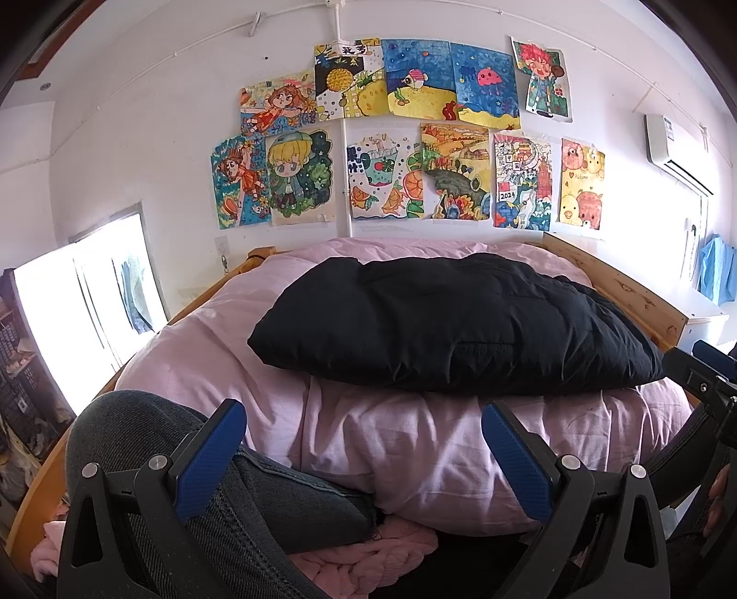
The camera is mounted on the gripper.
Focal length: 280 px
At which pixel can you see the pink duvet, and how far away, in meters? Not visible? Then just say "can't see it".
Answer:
(414, 446), 0.259 m
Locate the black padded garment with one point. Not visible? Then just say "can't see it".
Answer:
(456, 326)
